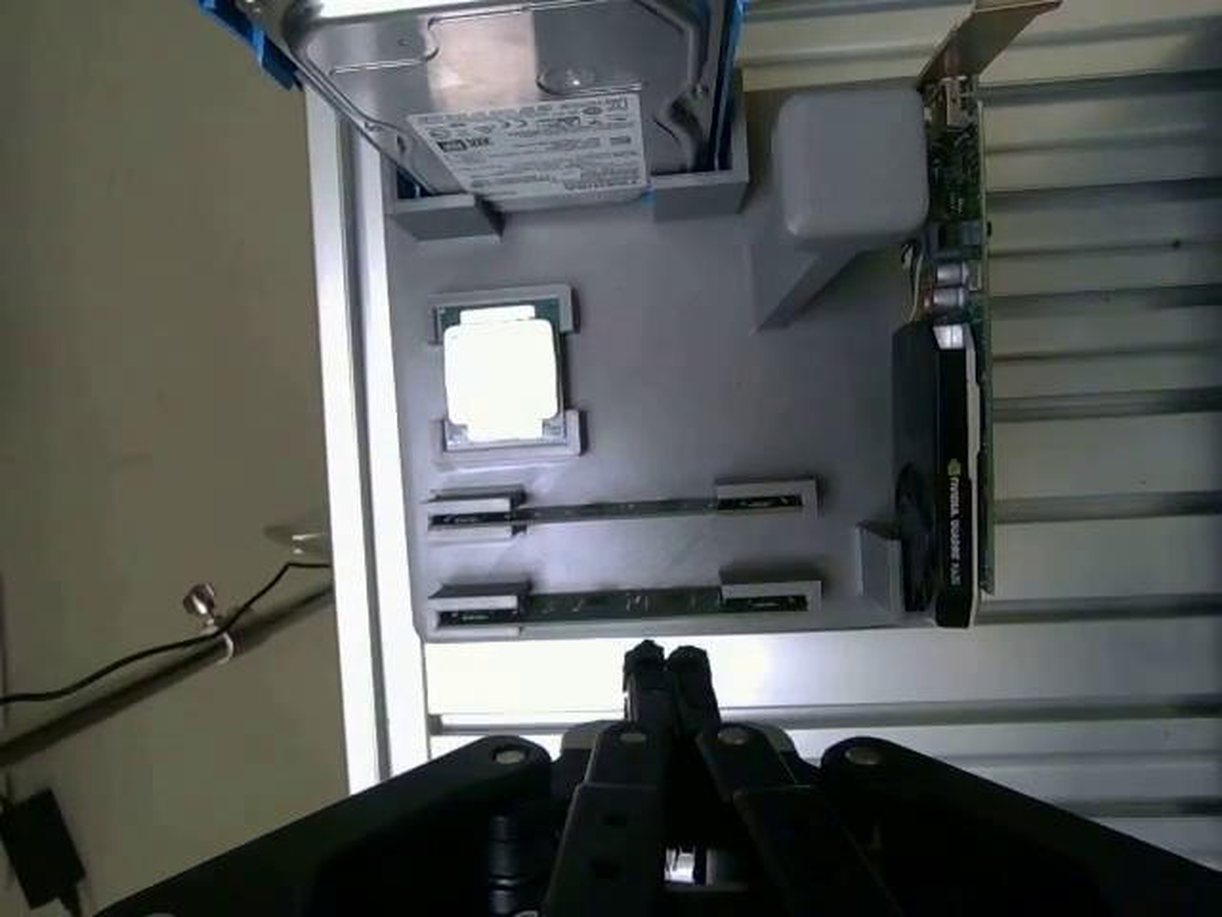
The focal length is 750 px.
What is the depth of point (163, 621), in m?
1.250
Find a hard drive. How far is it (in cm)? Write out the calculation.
Location: (537, 104)
Opposite edges: (333, 105), (724, 105)
Size in pixels = 724 − 333 = 391 px
True size ≈ 10.7 cm
Distance = focal length × true size ÷ size in pixels = 750 × 10.7 ÷ 391 = 20.5 cm
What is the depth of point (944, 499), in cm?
21.4
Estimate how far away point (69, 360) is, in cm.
125.8
